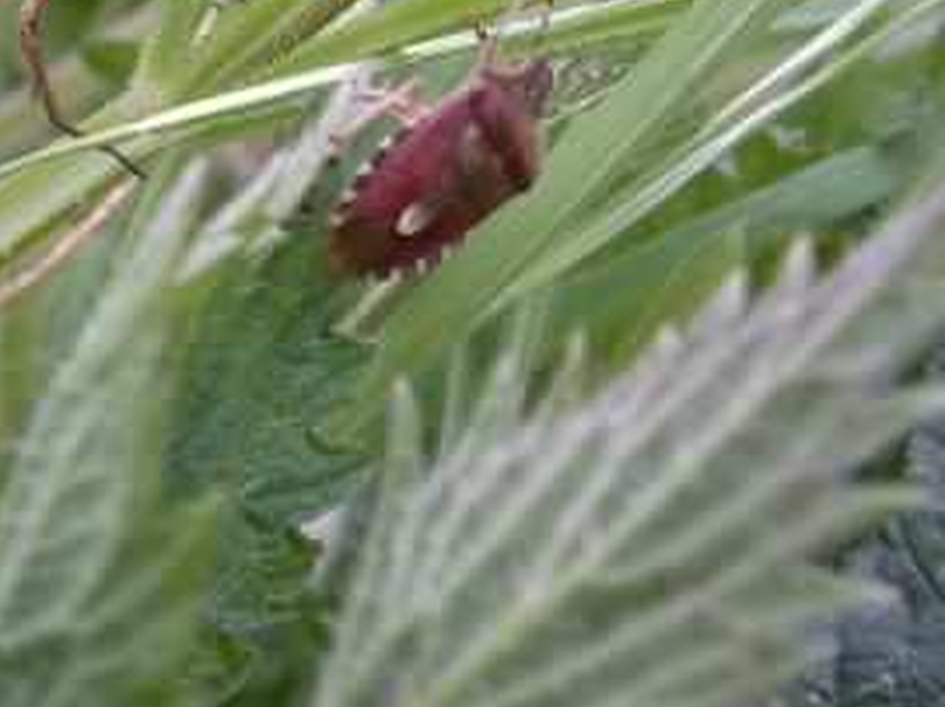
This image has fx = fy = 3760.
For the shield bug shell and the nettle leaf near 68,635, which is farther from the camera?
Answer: The shield bug shell
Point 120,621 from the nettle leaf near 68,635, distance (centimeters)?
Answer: 0.2 centimeters
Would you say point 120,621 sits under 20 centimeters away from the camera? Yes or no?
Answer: Yes
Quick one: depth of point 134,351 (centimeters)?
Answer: 12.6 centimeters
